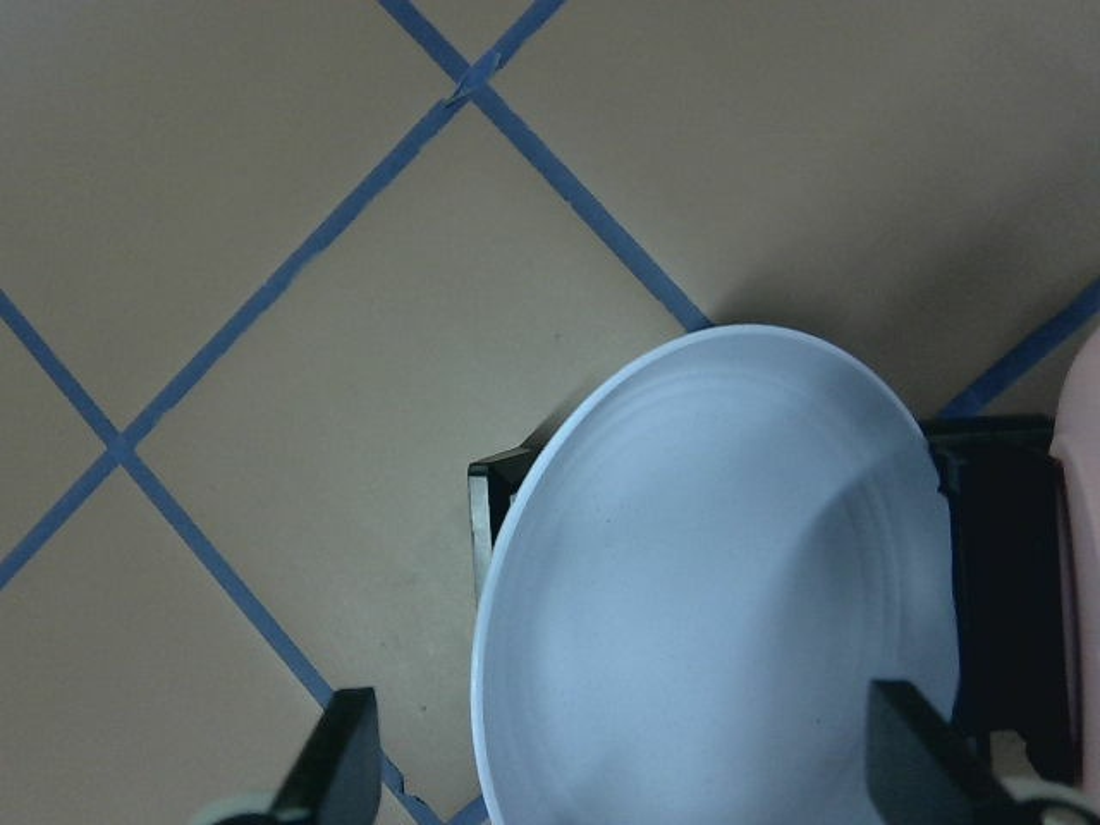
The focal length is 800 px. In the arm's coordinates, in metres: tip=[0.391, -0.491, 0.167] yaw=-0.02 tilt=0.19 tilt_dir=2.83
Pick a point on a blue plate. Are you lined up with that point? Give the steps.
Blue plate: at (722, 586)
Going straight down, the gripper lands at: (652, 565)
Offset right in the image ≈ 0.024 m
Offset up in the image ≈ -0.011 m
Image right, in the arm's axes = (cos(yaw), sin(yaw)) = (cos(-0.02), sin(-0.02)) = (1.000, -0.020)
Image up, in the arm's axes = (-sin(yaw), cos(yaw)) = (0.020, 1.000)
Move = offset right × image right + offset up × image up = 0.024 × (1.000, -0.020) + (-0.011) × (0.020, 1.000) = (0.024, -0.011) m
New position = tip + move = (0.391, -0.491) + (0.024, -0.011) = (0.415, -0.502) m
Distance to move = √(0.024² + (-0.011)²) = 0.026 m
Lined up (within 0.02 m)? 0.026 ≥ 0.02, so no
